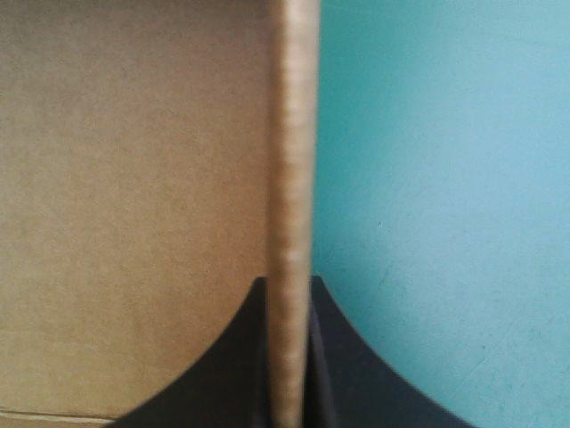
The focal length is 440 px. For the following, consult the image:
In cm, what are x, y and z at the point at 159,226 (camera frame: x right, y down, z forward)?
(-4.7, 1.2, 16.8)

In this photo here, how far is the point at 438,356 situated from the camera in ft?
1.01

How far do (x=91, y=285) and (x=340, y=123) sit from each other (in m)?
0.26

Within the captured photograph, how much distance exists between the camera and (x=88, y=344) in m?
0.18

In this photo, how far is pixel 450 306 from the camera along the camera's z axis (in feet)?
1.04

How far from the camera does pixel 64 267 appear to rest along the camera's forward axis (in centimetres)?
17.3

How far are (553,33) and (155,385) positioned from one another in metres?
0.35

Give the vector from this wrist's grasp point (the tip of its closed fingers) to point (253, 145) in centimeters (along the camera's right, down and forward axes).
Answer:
(-1.3, -4.9, 3.8)

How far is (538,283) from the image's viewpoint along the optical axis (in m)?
0.31

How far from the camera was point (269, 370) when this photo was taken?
0.08 m

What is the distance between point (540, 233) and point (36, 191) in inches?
12.51

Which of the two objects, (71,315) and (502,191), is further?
(502,191)

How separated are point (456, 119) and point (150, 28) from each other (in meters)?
0.28

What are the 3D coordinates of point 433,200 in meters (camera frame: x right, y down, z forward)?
(0.117, 0.005, 0.347)

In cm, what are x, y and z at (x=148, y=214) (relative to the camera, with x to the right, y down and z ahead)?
(-5.1, 0.8, 16.7)

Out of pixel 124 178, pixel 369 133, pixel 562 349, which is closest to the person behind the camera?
pixel 124 178

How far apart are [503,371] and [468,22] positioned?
0.832ft

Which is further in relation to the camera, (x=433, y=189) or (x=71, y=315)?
(x=433, y=189)

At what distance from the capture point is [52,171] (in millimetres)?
165

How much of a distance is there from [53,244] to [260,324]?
115 millimetres

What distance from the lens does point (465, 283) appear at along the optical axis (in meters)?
0.32

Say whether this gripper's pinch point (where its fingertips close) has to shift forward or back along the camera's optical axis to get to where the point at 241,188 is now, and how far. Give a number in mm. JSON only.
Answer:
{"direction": "forward", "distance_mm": 42}

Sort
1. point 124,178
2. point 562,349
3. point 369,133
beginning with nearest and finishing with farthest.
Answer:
point 124,178 < point 562,349 < point 369,133

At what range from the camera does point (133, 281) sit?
0.17 m

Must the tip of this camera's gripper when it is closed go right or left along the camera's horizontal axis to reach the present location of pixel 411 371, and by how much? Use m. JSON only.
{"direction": "right", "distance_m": 0.088}

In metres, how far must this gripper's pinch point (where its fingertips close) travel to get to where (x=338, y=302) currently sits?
0.23

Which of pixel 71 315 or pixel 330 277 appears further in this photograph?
pixel 330 277
